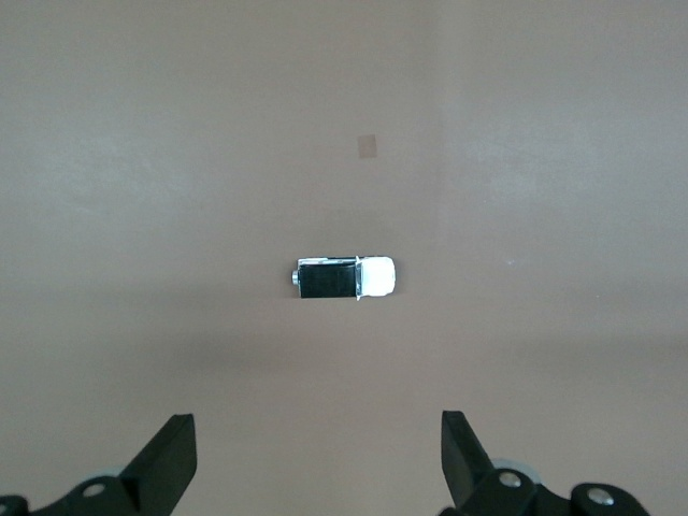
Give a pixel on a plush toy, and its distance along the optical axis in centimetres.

There isn't a plush toy in this view.

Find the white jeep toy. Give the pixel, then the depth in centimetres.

(346, 276), 52.1 centimeters

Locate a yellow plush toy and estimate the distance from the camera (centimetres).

I don't see the yellow plush toy anywhere in the frame.

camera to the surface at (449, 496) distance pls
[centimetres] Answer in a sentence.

In camera coordinates, the surface at (449, 496) has a depth of 59.8 centimeters.

